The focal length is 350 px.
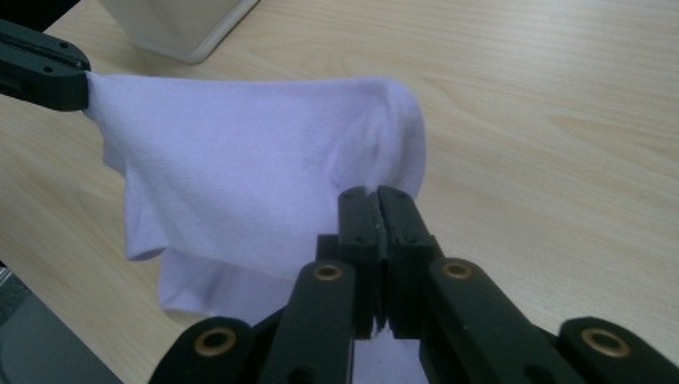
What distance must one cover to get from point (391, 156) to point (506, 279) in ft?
0.361

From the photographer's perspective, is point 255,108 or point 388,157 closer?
point 388,157

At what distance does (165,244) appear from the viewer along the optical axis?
0.135m

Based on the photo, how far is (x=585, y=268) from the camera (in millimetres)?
171

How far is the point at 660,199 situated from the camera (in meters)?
0.178

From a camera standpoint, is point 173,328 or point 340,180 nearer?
point 340,180

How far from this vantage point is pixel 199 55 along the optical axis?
0.305 meters

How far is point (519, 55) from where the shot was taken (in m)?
0.240

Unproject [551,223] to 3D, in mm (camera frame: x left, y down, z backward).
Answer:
(-113, 17, -184)

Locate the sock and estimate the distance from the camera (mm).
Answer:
[265, 184], 114 mm

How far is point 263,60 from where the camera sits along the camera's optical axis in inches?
11.58

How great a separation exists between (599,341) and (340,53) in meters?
0.263

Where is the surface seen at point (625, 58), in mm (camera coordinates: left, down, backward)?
(-183, -85, -221)

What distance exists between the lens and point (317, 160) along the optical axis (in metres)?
0.118

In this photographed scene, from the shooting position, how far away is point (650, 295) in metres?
0.160

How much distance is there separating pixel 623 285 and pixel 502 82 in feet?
0.455

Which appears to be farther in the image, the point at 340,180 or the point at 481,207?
the point at 481,207

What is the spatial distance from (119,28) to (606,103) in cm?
44.2
